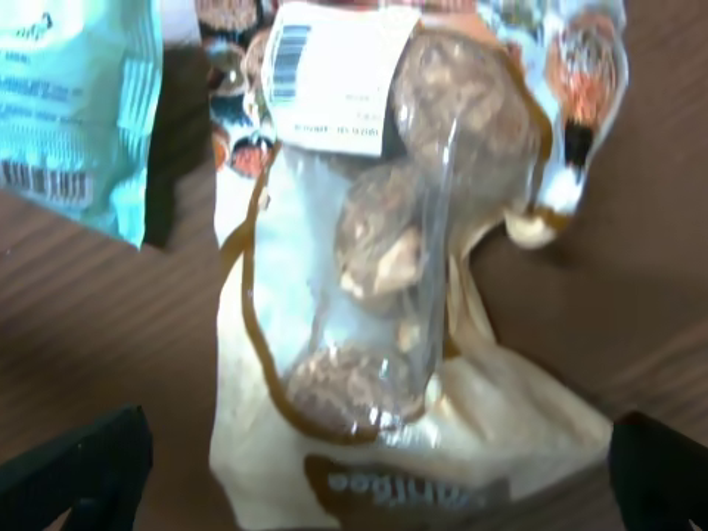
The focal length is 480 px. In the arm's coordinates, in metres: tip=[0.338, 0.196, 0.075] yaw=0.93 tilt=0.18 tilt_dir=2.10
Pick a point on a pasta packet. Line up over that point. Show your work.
Pasta packet: pixel (34, 73)
Where the gripper would land: (364, 313)
Offset right in the image ≈ -0.085 m
Offset up in the image ≈ 0.072 m
Image right, in the arm's axes = (cos(yaw), sin(yaw)) = (cos(0.93), sin(0.93)) = (0.598, 0.802)
Image up, in the arm's axes = (-sin(yaw), cos(yaw)) = (-0.802, 0.598)
Move = offset right × image right + offset up × image up = -0.085 × (0.598, 0.802) + 0.072 × (-0.802, 0.598) = (-0.109, -0.025) m
New position = tip + move = (0.338, 0.196) + (-0.109, -0.025) = (0.229, 0.171) m
Distance to move = √((-0.109)² + (-0.025)²) = 0.112 m
Lined up to begin with (within 0.02 m)? 0.112 ≥ 0.02, so no
